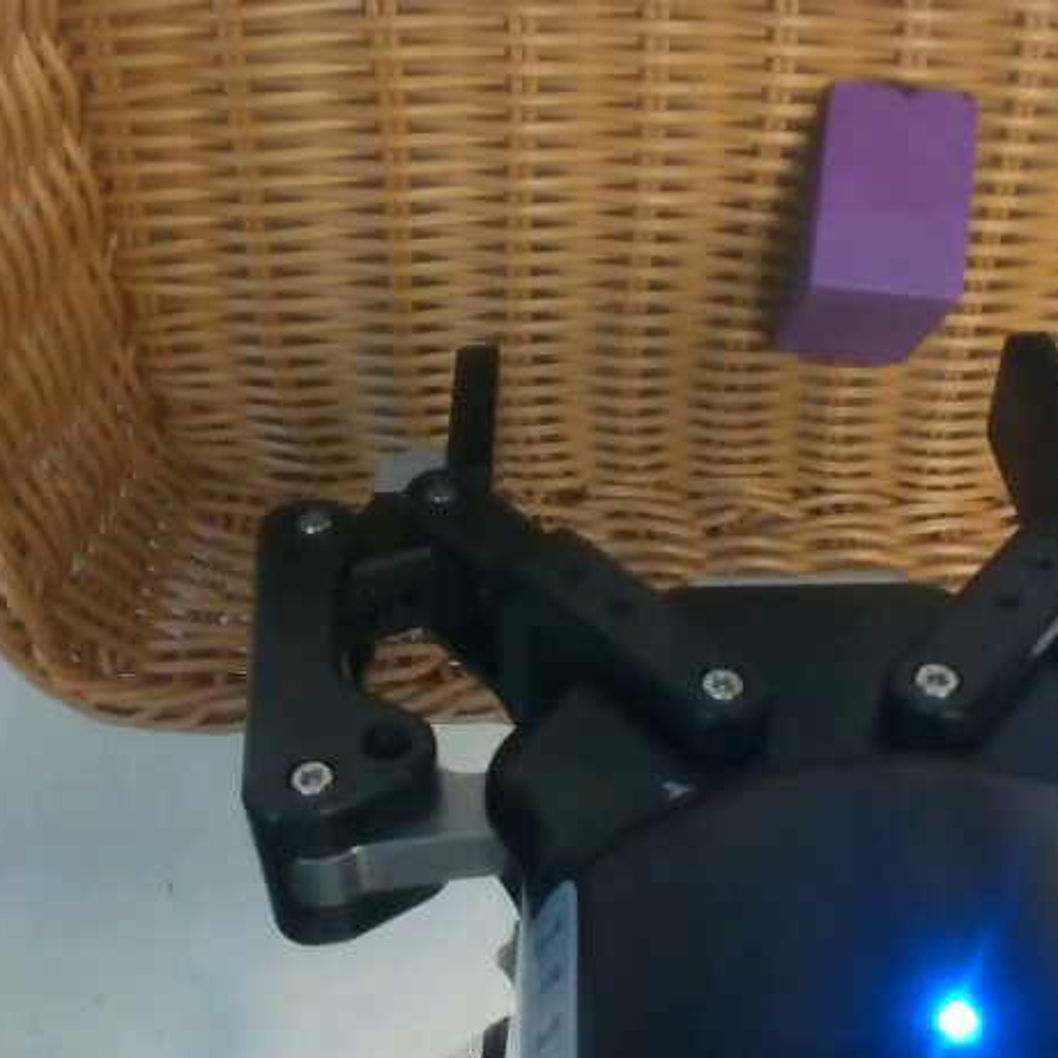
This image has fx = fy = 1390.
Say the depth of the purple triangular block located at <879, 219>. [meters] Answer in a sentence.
The camera sees the purple triangular block located at <879, 219> at a depth of 0.283 meters.

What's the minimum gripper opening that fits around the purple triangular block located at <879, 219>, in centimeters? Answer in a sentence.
The span of the purple triangular block located at <879, 219> from edge to edge is 3.3 centimeters.

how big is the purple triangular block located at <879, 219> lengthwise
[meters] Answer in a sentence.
From one end to the other, the purple triangular block located at <879, 219> is roughly 0.060 meters.

